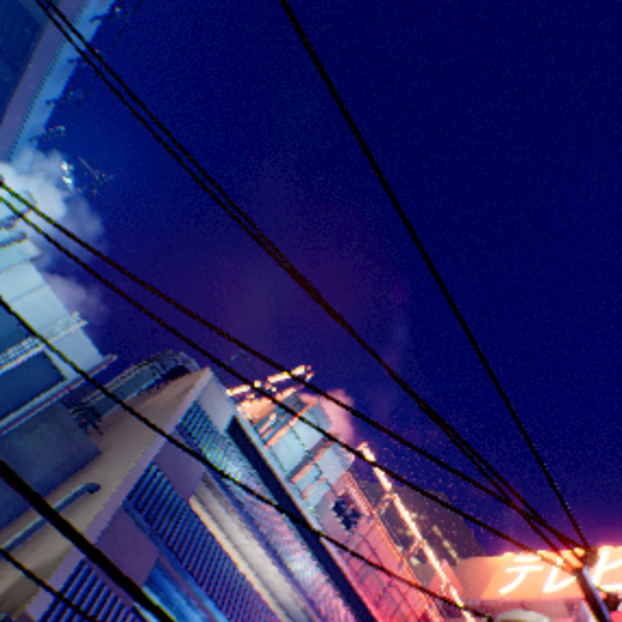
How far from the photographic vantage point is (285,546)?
60.9 ft

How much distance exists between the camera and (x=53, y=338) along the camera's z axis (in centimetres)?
1463

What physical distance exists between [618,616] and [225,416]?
2212 cm

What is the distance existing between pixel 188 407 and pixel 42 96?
66.5ft

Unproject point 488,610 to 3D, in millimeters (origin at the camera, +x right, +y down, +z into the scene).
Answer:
(9248, 15793, 33610)

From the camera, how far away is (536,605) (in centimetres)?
3143

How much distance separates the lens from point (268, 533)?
1801cm

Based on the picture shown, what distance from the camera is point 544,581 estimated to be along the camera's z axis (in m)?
35.5

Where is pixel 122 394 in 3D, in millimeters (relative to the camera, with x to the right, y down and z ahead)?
(-4862, 2493, 20235)

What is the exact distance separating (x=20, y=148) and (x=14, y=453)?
23.2 meters

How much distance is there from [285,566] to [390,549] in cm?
790

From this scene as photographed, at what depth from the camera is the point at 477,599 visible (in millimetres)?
34258

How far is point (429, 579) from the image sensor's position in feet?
124

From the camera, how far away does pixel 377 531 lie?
24.4 meters

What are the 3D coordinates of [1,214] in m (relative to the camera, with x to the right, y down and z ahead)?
(-5.21, -1.43, 14.39)

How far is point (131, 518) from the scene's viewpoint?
1348 centimetres

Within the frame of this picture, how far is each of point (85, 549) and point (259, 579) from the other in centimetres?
1737
